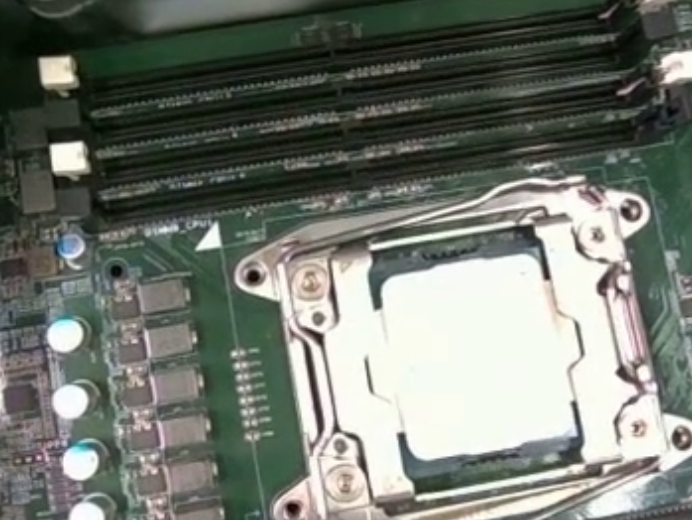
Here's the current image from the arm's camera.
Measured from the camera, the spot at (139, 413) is 0.179 m away.
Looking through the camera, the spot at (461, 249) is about 0.187 m away.
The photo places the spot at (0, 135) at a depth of 0.187 m.
